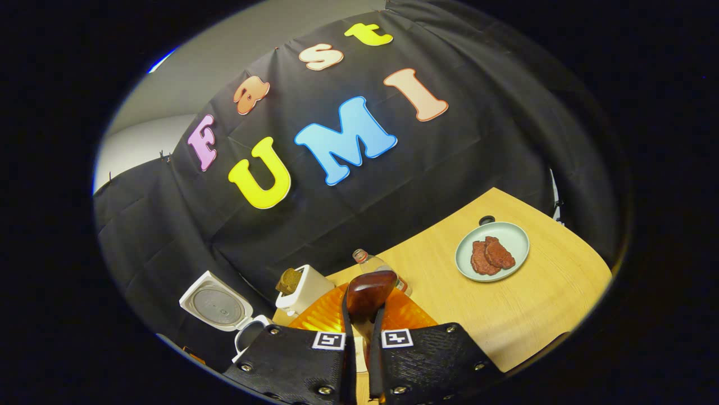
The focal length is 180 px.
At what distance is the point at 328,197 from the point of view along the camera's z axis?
0.74 m

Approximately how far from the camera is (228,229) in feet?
2.56

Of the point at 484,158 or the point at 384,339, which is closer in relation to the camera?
the point at 384,339

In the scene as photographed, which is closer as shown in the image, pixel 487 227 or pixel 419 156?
pixel 487 227

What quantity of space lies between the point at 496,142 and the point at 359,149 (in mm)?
609

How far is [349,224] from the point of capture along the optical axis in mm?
761

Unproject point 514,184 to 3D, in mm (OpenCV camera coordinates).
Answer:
(721, -115, 620)

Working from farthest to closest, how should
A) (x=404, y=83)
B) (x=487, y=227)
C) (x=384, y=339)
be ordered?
1. (x=404, y=83)
2. (x=487, y=227)
3. (x=384, y=339)

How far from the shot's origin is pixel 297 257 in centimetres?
82.4

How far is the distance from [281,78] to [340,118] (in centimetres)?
43.0

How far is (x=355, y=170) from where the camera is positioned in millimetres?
695

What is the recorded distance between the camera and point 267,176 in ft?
2.40

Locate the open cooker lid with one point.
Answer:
(213,306)

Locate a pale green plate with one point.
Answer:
(519, 236)

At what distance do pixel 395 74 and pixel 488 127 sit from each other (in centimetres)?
47.9

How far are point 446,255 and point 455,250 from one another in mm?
33

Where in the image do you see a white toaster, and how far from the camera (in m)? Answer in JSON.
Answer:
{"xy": [300, 287], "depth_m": 0.481}

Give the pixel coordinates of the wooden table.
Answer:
(539,304)

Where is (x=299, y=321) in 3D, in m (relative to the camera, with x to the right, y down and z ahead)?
(-0.036, 0.075, 0.079)

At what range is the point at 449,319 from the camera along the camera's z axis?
0.975ft

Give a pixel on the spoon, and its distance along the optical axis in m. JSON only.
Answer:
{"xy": [369, 292], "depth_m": 0.093}

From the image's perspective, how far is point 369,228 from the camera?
2.489ft
